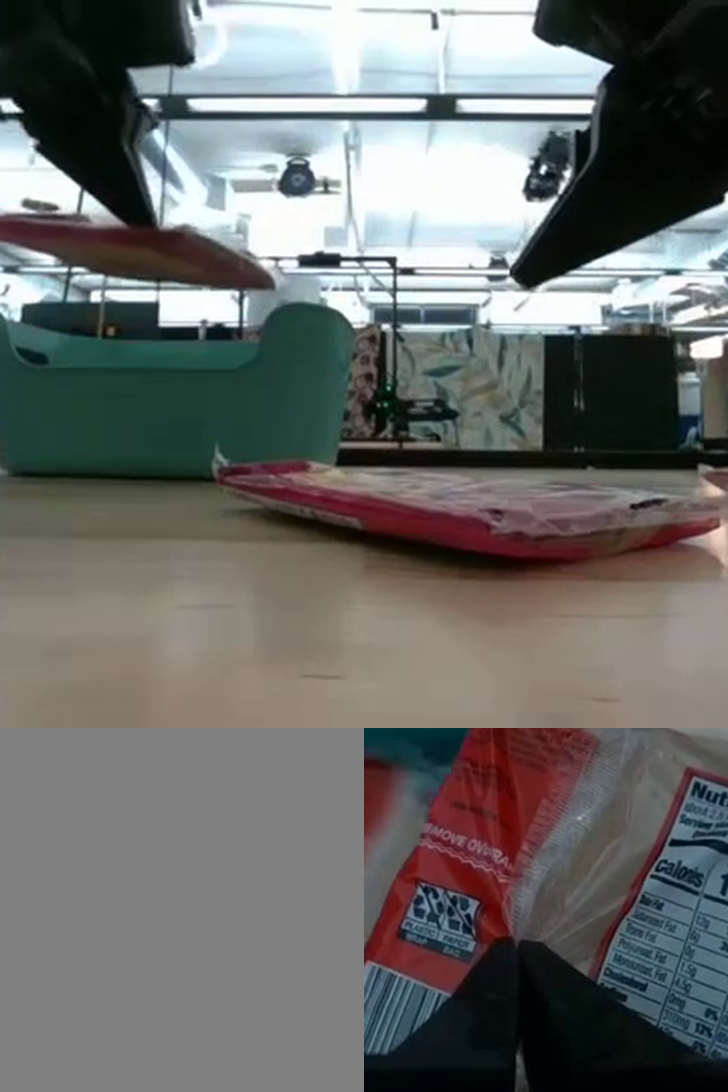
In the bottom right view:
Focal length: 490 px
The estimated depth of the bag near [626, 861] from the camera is 14.6 cm.
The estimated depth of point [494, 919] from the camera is 13.7 cm.
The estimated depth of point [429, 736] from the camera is 25.4 cm.
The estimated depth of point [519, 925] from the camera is 13.8 cm.
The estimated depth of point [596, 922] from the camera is 14.3 cm.
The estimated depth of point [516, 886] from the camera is 13.9 cm.
